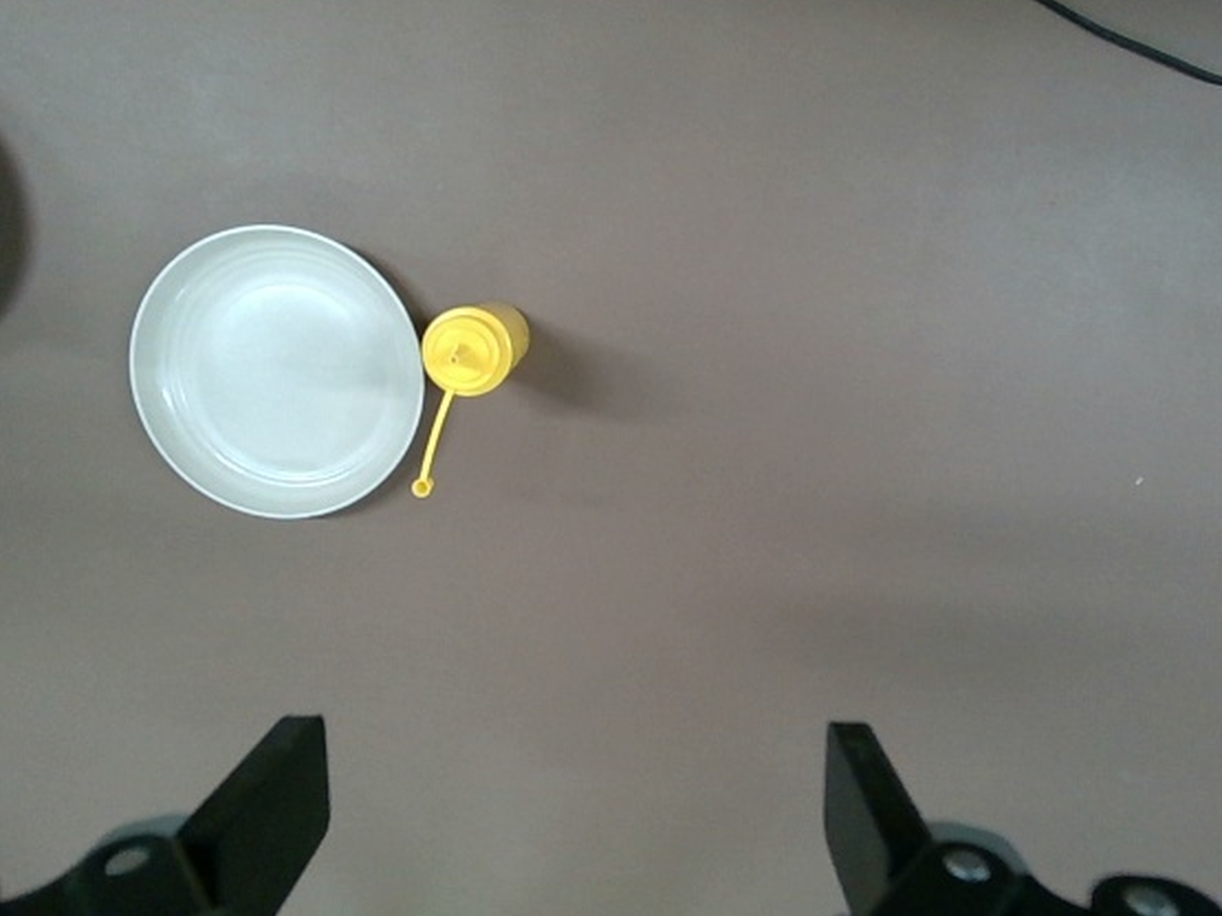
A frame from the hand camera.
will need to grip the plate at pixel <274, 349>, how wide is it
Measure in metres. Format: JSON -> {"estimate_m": 0.199}
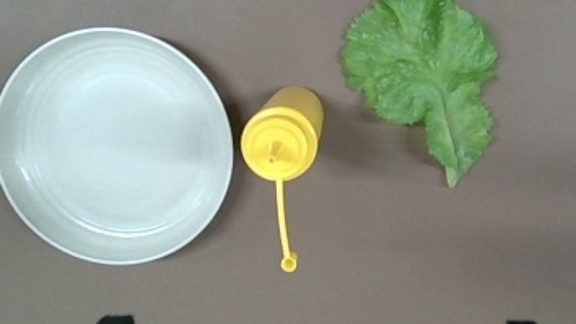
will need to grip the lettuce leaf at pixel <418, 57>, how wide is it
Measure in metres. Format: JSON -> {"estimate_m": 0.144}
